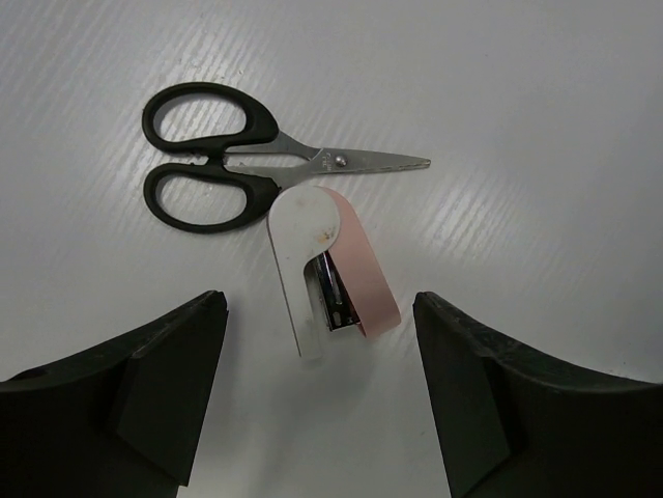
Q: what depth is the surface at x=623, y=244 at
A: ~19.2 centimetres
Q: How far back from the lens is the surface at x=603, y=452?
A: ~5.1 centimetres
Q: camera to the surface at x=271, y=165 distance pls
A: ~16.4 centimetres
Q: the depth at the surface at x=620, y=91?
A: ~18.8 centimetres
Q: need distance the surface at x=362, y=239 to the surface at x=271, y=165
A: ~4.9 centimetres
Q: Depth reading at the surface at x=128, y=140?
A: ~15.7 centimetres
